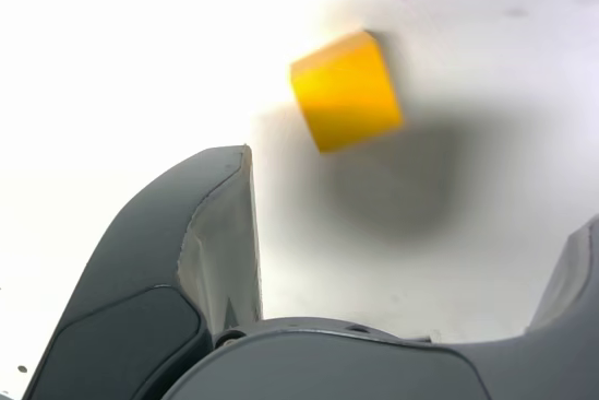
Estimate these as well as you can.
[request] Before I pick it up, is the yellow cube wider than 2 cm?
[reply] yep
